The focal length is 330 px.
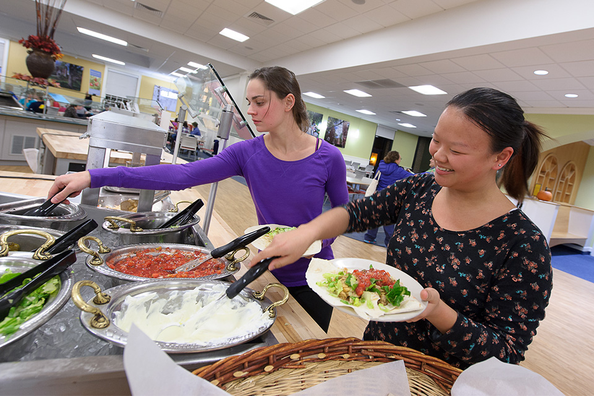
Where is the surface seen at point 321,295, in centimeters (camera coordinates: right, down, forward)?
(6, 24, 82)

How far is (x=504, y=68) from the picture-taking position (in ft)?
16.7

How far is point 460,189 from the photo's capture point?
0.94m

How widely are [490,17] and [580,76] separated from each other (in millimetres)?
1885

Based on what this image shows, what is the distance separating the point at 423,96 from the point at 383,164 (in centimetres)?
320

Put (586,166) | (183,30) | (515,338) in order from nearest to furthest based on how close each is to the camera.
(515,338), (183,30), (586,166)

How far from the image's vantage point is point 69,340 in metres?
0.64

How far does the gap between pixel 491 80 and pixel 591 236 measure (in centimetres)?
601

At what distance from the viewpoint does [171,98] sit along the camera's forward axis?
1891 cm

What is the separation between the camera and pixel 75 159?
3.49 meters

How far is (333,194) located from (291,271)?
41 cm

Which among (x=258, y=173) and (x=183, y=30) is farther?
(x=183, y=30)

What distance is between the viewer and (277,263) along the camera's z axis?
86 centimetres

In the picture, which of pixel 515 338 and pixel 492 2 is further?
pixel 492 2

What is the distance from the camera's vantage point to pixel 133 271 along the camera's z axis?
93cm

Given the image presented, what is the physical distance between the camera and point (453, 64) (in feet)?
17.6

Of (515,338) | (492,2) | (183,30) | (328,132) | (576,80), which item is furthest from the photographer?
(328,132)

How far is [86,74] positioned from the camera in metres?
16.2

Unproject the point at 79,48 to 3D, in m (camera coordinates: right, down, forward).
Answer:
(-8.84, -6.07, 13.26)

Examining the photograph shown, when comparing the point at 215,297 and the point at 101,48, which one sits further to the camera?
the point at 101,48

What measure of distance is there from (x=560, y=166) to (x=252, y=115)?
12.3 m

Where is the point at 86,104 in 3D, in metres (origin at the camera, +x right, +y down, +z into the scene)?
(-4.97, -2.22, 7.71)

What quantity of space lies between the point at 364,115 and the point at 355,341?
14499mm
